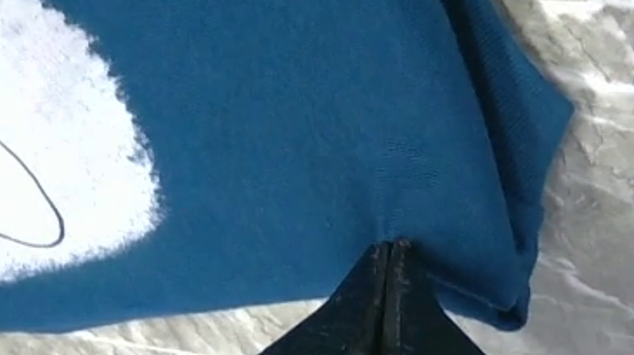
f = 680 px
1. Side offset from my fingertips to the cloth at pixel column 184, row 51?
The lateral move that lines the hand up with the cloth is 4.6 centimeters left.
2. Camera-to-cloth range?
The image puts the cloth at a depth of 14.9 centimeters.
